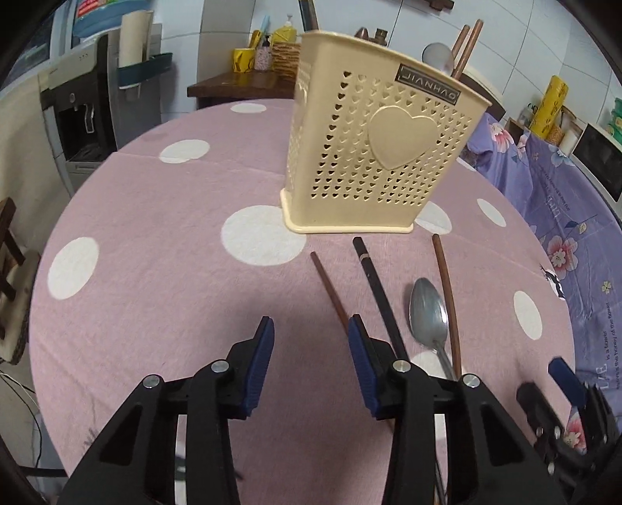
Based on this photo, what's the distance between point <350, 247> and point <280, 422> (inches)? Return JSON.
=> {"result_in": 5.8}
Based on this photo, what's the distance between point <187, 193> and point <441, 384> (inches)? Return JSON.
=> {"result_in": 9.8}
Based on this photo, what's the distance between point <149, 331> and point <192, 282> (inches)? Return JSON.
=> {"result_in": 1.9}
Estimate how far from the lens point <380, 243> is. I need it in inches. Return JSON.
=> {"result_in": 8.4}
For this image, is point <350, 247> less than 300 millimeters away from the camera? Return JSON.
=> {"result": true}
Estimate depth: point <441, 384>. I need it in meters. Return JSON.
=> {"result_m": 0.071}
